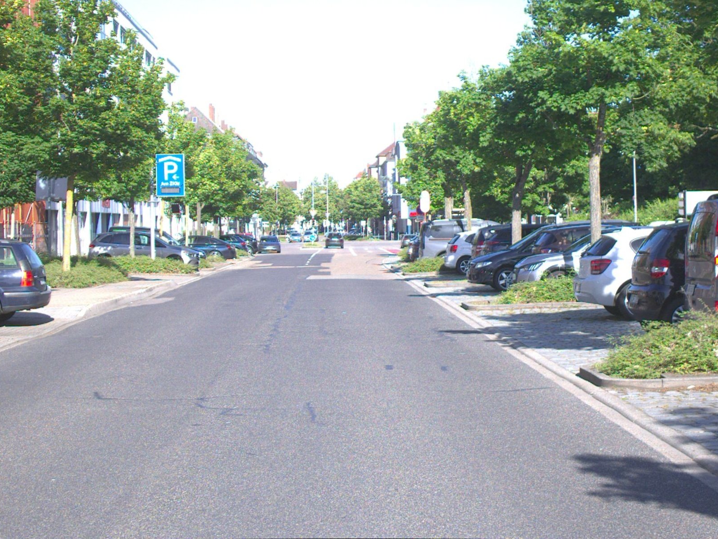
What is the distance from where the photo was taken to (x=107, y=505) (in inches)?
329

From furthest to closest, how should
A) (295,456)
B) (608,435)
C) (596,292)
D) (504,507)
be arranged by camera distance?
(596,292) > (608,435) > (295,456) > (504,507)

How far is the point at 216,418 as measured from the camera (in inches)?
480

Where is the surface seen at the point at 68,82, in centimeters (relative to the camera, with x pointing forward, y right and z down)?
(4022, -761, -486)

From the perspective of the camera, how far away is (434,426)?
11639 millimetres

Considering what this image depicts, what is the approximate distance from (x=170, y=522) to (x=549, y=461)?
2.93m

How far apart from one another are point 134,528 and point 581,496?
2.53m

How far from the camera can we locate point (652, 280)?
20158 millimetres

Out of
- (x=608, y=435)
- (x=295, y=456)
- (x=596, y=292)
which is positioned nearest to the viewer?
(x=295, y=456)

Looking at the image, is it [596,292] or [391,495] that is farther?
[596,292]

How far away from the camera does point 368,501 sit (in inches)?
333

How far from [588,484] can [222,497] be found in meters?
2.16

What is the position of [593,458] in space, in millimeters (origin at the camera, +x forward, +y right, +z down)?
(10089, 1535, 1230)

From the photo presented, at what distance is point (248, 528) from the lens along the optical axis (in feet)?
25.3

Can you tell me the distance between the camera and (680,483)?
9192 mm

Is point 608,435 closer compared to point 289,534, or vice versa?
point 289,534

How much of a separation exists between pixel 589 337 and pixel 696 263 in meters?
2.69

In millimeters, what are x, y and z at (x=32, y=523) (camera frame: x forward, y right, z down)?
(7893, -1676, 1294)

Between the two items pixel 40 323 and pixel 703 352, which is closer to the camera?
pixel 703 352

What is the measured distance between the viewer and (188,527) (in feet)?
25.5

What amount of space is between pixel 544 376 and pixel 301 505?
24.9 ft

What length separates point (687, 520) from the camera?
811 cm

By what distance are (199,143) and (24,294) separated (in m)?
37.9
